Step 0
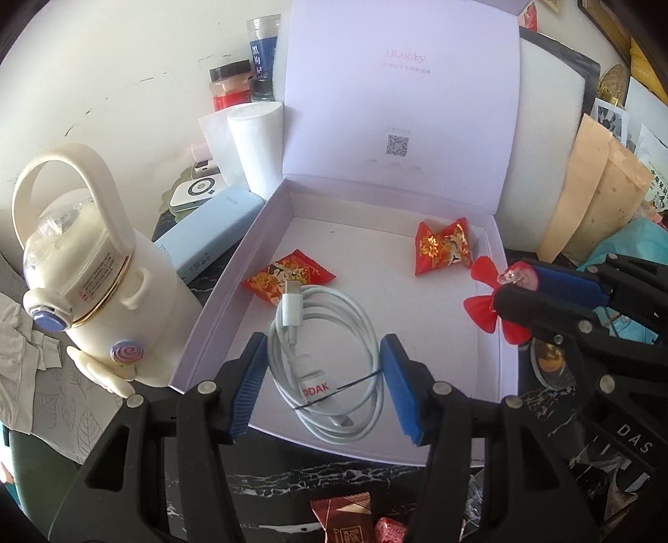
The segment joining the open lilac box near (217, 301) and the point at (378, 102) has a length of 21.3 centimetres.
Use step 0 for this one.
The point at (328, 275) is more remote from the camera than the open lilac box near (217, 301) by 5.5 centimetres.
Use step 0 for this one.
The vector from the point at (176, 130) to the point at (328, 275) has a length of 36.4 centimetres.
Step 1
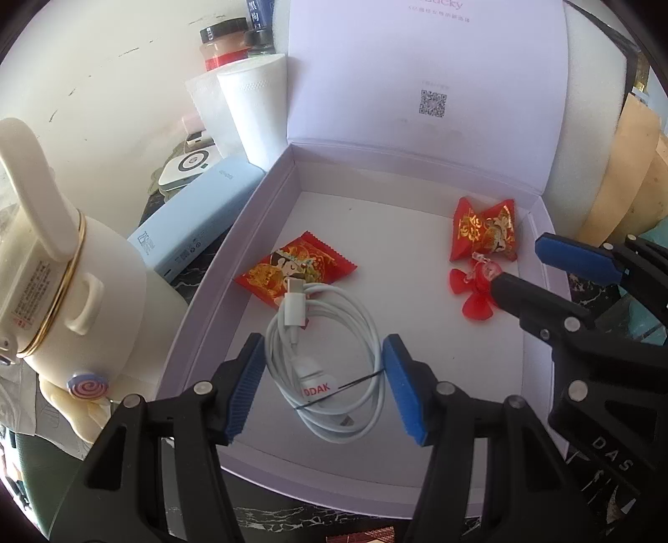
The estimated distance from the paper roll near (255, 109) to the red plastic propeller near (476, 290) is 21.7 centimetres.
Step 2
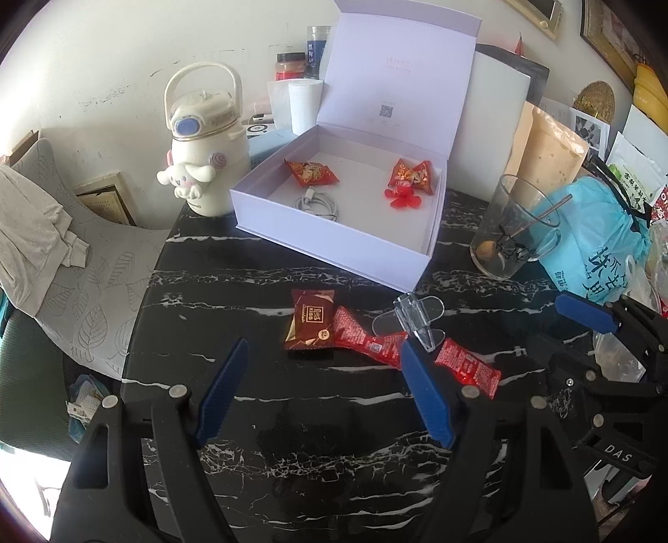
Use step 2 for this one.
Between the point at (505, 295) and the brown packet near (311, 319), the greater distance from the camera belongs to the point at (505, 295).
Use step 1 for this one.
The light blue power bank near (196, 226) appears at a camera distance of 19.3 centimetres.
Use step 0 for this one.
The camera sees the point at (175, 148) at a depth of 35.9 centimetres.
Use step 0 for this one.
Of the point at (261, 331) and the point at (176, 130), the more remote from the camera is the point at (176, 130).
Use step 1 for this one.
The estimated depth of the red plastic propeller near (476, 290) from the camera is 16.5 centimetres.
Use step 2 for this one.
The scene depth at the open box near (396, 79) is 29.8 centimetres.
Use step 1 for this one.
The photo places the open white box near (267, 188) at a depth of 17.7 centimetres.
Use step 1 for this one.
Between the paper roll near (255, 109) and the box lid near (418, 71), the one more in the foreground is the box lid.
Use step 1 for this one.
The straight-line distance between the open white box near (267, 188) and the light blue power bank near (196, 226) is 7.1 centimetres.
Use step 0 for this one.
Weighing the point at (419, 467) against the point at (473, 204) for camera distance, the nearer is the point at (419, 467).
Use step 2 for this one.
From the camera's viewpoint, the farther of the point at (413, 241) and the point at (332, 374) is the point at (413, 241).
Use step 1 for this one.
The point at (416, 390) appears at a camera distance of 7.2 centimetres.
